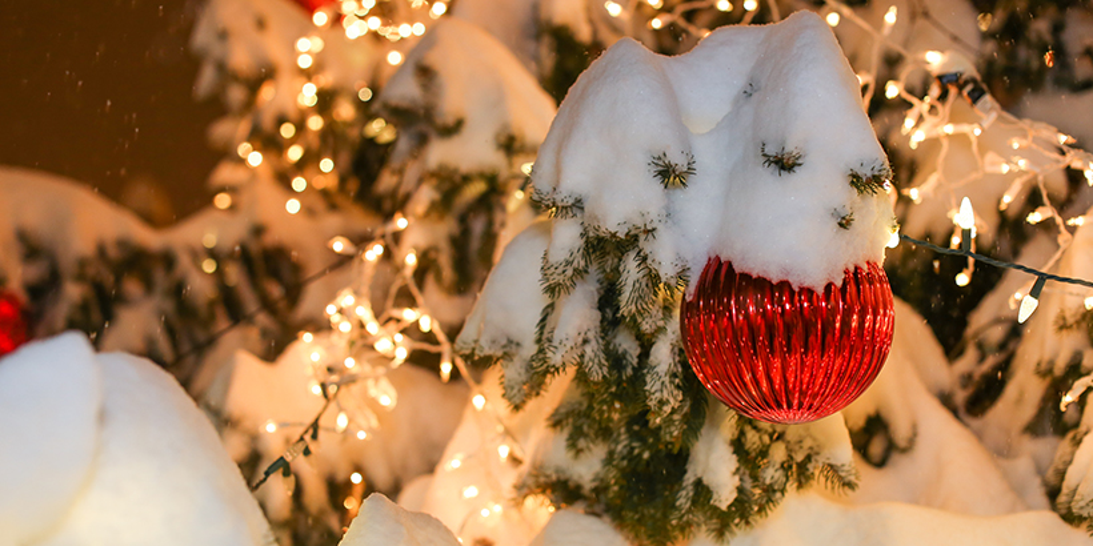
What's the camera's distance to the red christmas ornament @ (787, 341)?
0.369 m.
